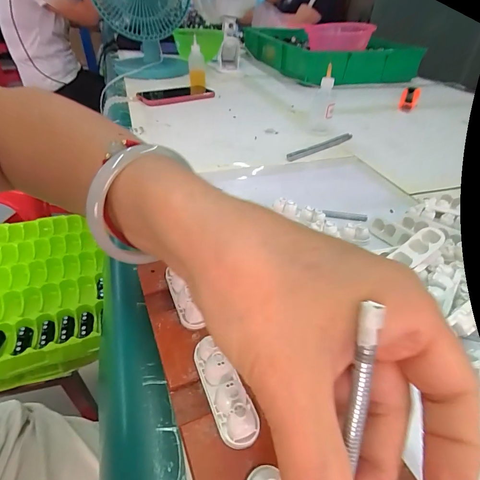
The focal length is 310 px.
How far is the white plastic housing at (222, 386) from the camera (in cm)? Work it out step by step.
Endpoints: (207, 336), (246, 447)
Actual span ≈ 6.5 cm
Span in pixels = sqrt((246 - 207)^2 + (447 - 336)^2) = 118 px
Depth = focal length * actual span / span in pixels = 310 * 6.5 / 118 = 17.1 cm
